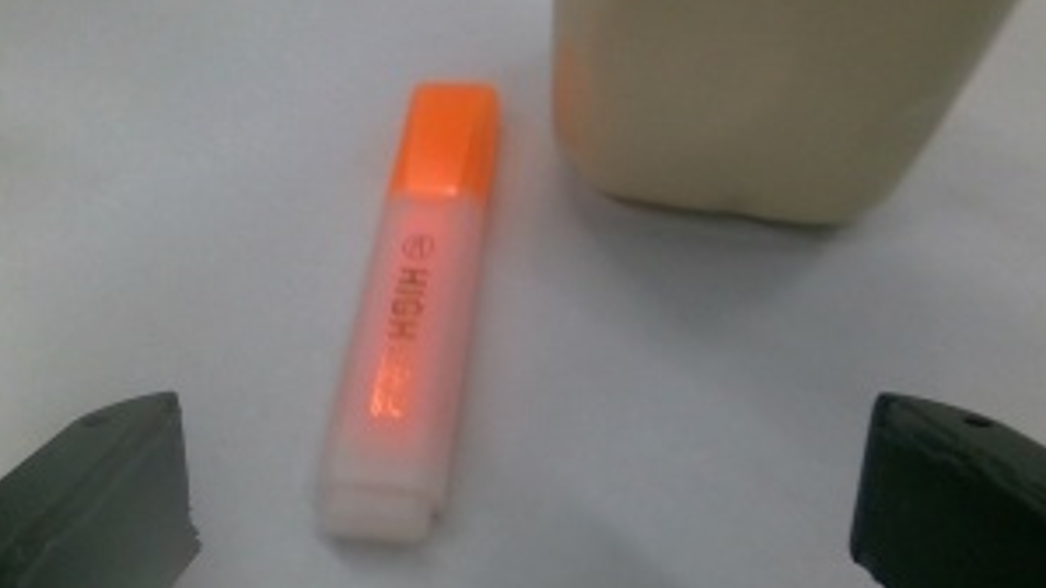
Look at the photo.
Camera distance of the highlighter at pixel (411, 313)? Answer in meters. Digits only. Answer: 0.160
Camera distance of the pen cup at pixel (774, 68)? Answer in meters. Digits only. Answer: 0.137
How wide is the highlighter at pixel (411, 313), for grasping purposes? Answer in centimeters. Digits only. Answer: 2.3
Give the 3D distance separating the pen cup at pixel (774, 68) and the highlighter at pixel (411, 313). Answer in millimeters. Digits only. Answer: 83
